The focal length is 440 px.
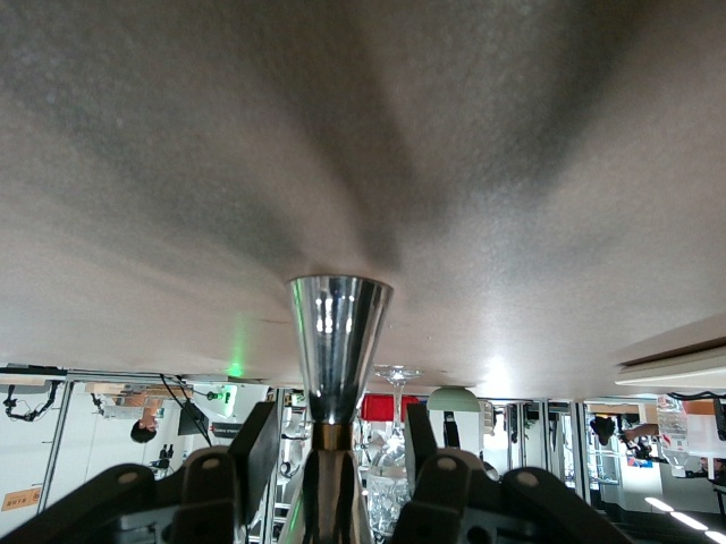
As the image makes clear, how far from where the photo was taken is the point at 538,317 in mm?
199

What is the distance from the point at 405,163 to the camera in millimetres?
75

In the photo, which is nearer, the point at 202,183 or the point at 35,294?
the point at 202,183

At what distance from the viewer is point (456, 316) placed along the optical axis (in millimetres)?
204

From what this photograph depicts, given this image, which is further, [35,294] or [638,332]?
[638,332]

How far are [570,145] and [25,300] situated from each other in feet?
0.816

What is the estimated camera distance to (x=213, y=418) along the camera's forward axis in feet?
3.758

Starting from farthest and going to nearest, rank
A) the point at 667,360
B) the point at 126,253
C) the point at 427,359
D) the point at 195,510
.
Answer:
the point at 427,359
the point at 667,360
the point at 126,253
the point at 195,510

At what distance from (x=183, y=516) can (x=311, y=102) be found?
0.275ft

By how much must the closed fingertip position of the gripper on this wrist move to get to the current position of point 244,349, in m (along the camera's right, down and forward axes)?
(-0.099, 0.003, 0.231)

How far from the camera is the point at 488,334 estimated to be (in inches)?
9.97

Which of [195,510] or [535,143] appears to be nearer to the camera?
[535,143]

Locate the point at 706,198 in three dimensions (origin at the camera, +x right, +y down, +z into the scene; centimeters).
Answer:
(6.4, -1.5, 8.2)

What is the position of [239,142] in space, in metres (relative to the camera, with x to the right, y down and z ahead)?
(-0.020, -0.022, 0.071)

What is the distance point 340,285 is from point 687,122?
102mm

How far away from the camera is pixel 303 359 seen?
157mm

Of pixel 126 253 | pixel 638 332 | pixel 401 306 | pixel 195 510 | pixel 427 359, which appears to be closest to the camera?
pixel 195 510

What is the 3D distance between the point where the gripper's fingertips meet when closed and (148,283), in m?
0.095

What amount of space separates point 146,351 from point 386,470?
1.074 feet

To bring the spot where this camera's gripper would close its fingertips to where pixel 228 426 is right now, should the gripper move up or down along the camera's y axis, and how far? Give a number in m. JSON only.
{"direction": "down", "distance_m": 0.322}

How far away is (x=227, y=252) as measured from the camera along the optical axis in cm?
12.6

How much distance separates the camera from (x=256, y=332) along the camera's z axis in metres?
0.283

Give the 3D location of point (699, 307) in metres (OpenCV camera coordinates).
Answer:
(0.127, 0.012, 0.166)

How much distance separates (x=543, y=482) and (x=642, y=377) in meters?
0.279

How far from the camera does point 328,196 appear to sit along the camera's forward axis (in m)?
0.089

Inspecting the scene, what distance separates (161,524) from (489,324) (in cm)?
16.4

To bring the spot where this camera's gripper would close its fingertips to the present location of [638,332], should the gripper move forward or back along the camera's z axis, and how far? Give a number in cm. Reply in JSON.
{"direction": "forward", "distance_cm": 5.9}
